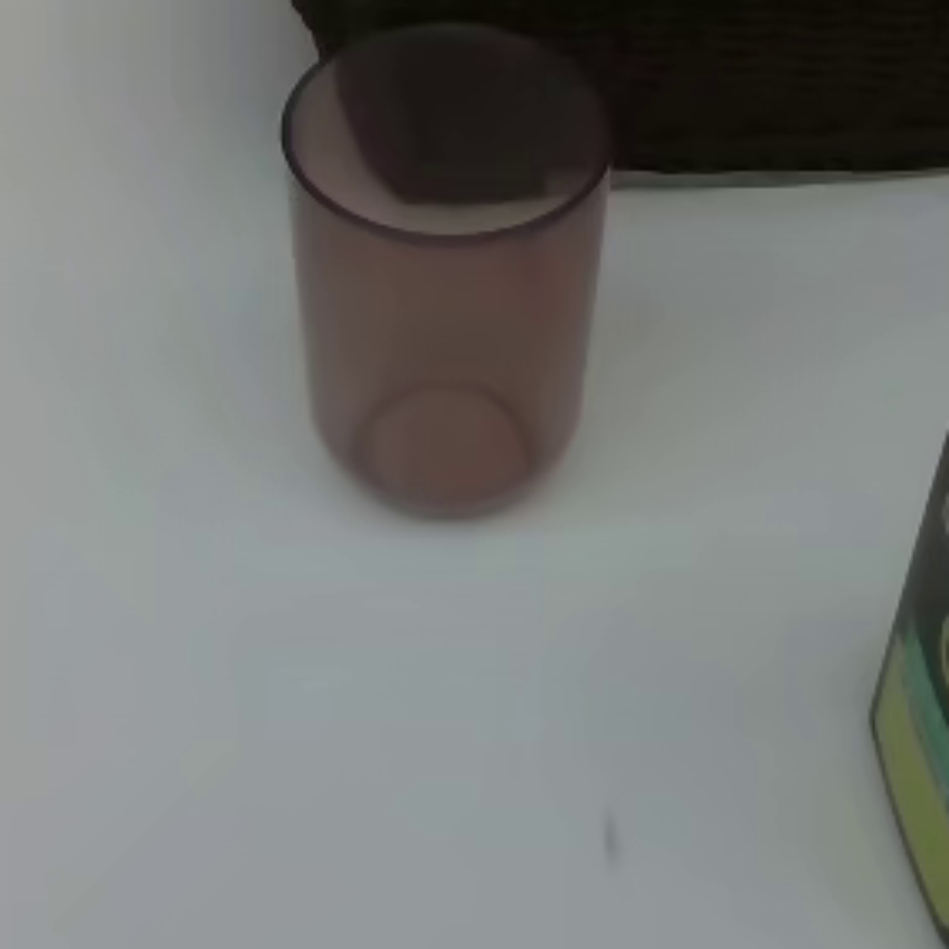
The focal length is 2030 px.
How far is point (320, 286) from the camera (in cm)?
42.3
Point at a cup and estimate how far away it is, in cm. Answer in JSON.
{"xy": [447, 269], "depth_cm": 40.3}
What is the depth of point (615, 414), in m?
0.50
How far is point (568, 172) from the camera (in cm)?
43.0
